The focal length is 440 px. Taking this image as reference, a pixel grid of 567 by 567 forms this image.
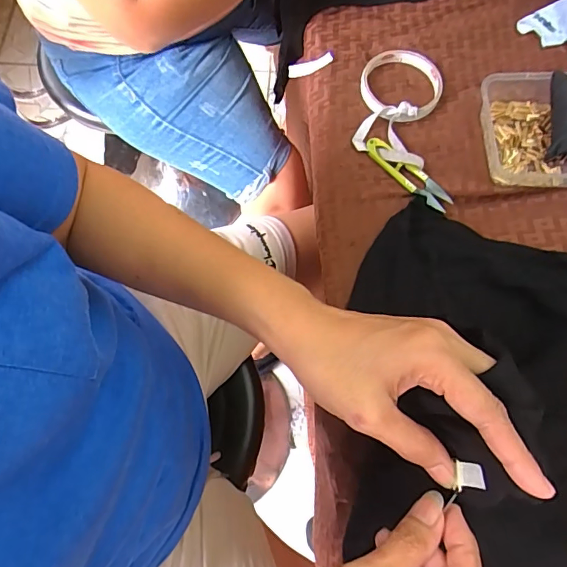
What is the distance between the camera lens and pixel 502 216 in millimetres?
447

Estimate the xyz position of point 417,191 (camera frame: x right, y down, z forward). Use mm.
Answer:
(132, -90, 434)

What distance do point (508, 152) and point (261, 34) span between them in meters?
0.553

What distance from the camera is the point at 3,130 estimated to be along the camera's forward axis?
0.256m

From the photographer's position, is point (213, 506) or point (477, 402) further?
point (213, 506)

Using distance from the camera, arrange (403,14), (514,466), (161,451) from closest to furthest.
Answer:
1. (514,466)
2. (161,451)
3. (403,14)

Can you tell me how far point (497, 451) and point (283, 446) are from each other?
0.864m

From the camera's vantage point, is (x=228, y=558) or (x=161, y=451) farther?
(x=228, y=558)

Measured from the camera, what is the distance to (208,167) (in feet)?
2.235

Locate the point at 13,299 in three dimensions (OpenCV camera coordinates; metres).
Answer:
(-0.143, 0.009, 0.234)

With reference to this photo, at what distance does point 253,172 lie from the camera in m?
0.673

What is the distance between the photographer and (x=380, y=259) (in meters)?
0.409

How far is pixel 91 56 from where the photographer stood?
623 millimetres

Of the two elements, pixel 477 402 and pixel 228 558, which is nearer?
pixel 477 402

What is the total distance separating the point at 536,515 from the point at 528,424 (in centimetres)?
19.3

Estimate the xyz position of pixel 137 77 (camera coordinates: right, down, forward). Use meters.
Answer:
(-0.204, -0.288, 0.616)

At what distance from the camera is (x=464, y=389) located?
21.7 cm

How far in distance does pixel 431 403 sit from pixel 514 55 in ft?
1.441

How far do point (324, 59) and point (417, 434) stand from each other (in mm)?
412

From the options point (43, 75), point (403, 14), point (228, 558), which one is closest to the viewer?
point (228, 558)

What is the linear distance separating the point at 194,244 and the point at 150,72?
1.435ft

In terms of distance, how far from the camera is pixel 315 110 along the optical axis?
47.6cm

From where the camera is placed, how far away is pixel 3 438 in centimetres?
21.5
